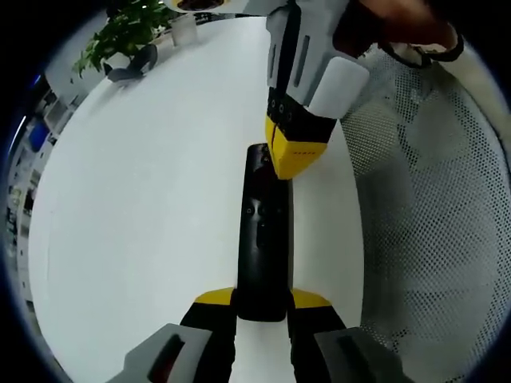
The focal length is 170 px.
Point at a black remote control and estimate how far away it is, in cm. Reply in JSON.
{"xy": [262, 239], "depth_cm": 12.6}
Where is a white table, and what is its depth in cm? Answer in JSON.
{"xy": [144, 199], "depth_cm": 15.1}
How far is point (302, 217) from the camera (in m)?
0.144
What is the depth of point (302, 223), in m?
0.143
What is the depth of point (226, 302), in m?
0.081
